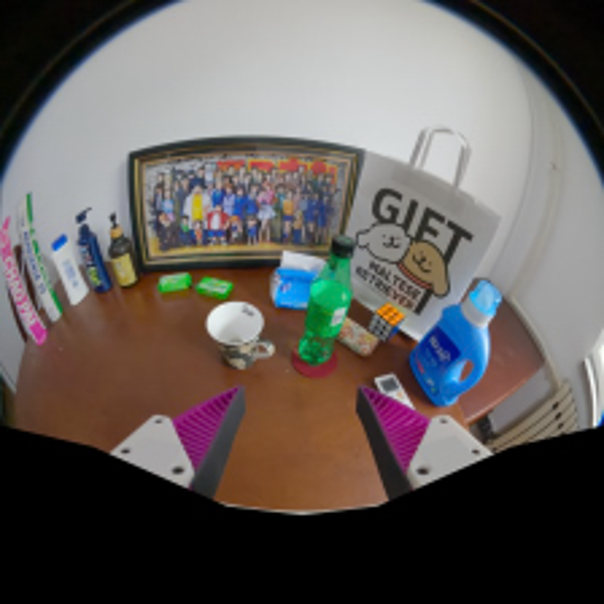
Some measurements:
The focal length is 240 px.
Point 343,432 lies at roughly 34.3 centimeters from the camera.
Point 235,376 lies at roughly 39.9 centimeters from the camera.
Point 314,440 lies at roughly 32.9 centimeters from the camera.
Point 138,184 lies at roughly 43.2 centimeters from the camera.
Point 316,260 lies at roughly 51.3 centimeters from the camera.
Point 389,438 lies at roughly 8.9 centimeters from the camera.
